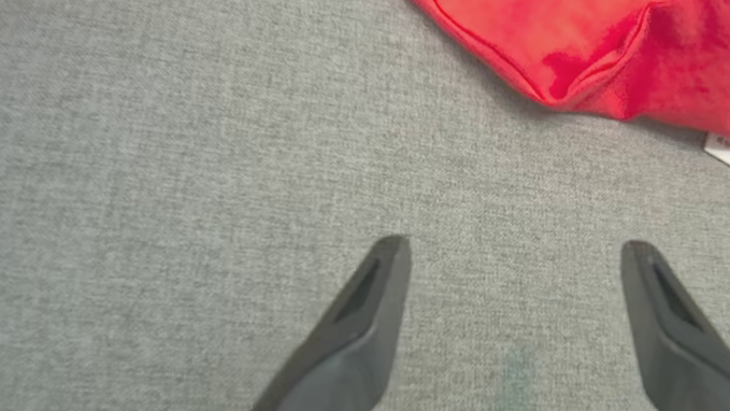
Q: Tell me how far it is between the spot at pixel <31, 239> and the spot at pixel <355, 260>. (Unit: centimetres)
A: ~7.1 cm
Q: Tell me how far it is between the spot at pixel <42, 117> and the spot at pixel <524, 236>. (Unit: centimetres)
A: ~12.3 cm
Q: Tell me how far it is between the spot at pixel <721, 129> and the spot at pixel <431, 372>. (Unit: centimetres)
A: ~12.0 cm
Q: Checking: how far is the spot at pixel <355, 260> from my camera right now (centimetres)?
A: ~13.9 cm
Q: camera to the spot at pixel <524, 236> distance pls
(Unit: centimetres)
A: ~14.6 cm
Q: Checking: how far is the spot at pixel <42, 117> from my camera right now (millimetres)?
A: ~144 mm
